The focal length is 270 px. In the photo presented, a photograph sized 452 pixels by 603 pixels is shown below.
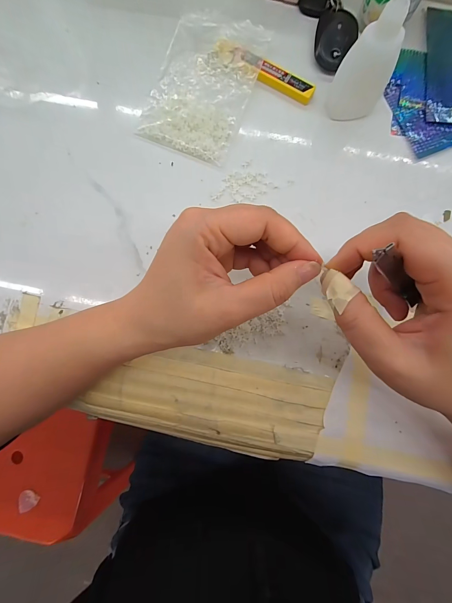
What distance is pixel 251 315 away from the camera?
148mm

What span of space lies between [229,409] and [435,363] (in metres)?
0.143

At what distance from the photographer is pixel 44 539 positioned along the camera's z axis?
49.3cm

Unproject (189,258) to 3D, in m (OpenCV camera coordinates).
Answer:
(-0.019, -0.022, 0.143)

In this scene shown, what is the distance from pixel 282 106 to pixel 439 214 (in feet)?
0.570

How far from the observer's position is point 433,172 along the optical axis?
0.803 feet

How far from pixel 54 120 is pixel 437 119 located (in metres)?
0.541

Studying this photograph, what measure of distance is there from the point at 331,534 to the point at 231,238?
1.364 feet

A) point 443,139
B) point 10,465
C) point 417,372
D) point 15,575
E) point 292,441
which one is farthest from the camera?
point 10,465

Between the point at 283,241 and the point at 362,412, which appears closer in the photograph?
the point at 283,241

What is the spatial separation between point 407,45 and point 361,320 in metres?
0.300

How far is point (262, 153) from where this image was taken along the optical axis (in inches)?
9.86

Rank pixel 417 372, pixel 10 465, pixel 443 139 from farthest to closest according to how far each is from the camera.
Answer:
pixel 10 465, pixel 443 139, pixel 417 372

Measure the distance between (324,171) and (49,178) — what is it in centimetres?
49.0

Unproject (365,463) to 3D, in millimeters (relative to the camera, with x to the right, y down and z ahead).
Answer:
(113, 132, 220)

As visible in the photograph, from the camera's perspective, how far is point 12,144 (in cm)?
41.9

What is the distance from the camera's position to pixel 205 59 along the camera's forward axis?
24.6 centimetres

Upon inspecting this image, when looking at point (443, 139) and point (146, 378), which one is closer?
point (146, 378)

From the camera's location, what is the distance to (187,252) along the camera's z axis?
5.62 inches

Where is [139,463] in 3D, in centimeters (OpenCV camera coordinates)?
(-13.4, 25.2, 42.4)

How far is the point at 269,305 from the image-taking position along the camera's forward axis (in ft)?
0.486

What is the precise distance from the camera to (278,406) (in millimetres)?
216
